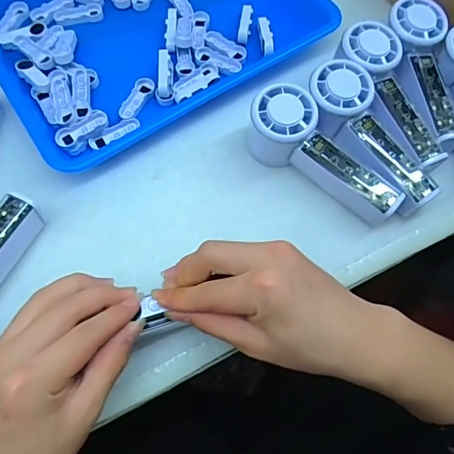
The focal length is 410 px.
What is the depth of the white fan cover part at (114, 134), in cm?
40.1
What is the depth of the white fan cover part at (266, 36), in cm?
43.5
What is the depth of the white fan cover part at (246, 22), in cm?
44.0
